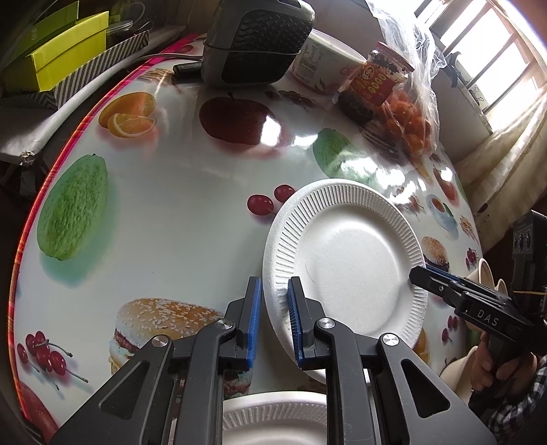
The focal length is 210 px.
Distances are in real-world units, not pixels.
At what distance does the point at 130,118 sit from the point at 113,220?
11.1 cm

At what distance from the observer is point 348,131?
0.827 feet

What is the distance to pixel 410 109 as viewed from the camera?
260 mm

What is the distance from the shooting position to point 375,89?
0.22 metres

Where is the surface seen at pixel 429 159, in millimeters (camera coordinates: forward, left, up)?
(361, -359, 160)

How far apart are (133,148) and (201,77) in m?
0.14

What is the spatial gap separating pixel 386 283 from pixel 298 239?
0.10 m

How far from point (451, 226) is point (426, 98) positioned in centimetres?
24.4

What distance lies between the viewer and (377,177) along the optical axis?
23.3 centimetres

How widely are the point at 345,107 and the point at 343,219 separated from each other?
0.21 meters

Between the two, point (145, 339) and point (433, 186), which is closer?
point (145, 339)

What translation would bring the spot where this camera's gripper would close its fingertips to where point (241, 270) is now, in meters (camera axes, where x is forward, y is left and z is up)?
(0.007, 0.020, 0.008)

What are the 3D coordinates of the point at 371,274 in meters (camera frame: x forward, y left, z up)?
(0.163, -0.085, -0.039)

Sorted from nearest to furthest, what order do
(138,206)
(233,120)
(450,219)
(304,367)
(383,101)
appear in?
1. (304,367)
2. (138,206)
3. (233,120)
4. (383,101)
5. (450,219)

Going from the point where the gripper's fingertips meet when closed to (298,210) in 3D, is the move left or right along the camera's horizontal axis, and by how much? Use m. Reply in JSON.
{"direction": "right", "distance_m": 0.019}

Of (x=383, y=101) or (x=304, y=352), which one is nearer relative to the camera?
(x=304, y=352)

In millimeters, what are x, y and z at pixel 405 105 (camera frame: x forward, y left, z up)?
(261, -231, 214)

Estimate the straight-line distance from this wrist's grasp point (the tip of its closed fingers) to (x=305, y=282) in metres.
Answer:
0.03

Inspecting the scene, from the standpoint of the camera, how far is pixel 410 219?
22.7cm

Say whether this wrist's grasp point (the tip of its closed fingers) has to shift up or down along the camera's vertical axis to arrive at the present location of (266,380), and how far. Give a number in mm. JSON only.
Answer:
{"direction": "down", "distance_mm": 65}

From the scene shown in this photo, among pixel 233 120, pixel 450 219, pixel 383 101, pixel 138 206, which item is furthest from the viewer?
pixel 450 219

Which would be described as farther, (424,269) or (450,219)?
(450,219)

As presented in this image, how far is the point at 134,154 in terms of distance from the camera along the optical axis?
140mm

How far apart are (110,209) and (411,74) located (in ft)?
1.46

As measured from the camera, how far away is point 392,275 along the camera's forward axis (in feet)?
0.56

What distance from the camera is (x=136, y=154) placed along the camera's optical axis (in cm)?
14.0

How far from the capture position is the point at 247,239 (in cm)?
14.7
